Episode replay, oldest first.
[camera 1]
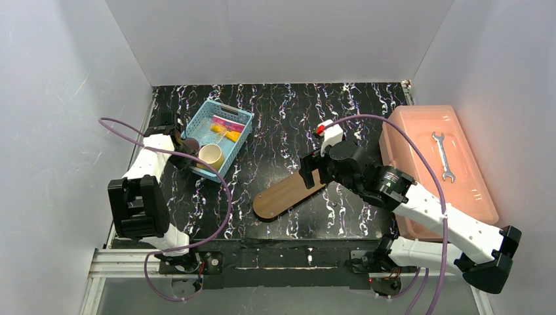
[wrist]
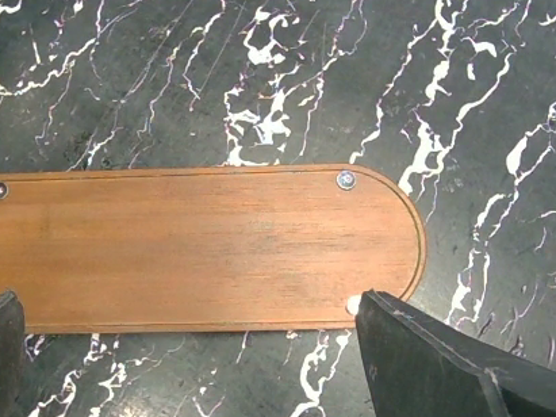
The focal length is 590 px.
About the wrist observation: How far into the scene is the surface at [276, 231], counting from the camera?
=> ~14.2 inches
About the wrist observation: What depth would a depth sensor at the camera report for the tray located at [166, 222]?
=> ~14.0 inches
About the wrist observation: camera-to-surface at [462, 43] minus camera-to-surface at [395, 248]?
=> ~2.4 inches
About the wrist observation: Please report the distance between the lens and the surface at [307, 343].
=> ~14.8 inches
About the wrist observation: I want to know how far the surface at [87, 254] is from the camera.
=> ~13.7 inches
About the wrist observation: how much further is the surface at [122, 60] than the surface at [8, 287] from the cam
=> ~2.5 inches
